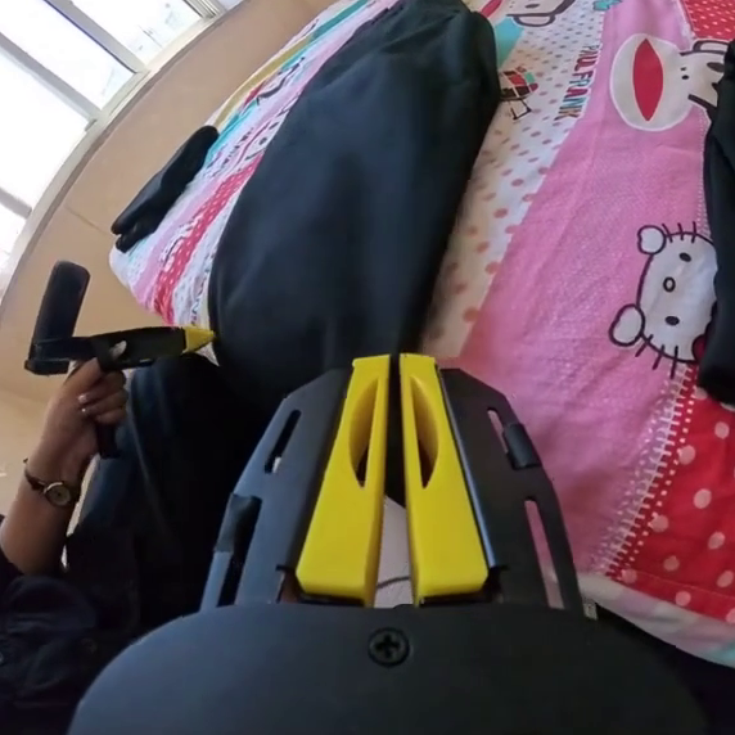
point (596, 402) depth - 14 cm
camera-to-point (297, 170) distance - 37 cm
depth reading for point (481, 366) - 19 cm
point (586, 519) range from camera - 14 cm
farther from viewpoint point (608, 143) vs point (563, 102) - Point (563, 102)
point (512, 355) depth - 18 cm
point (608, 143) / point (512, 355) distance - 19 cm
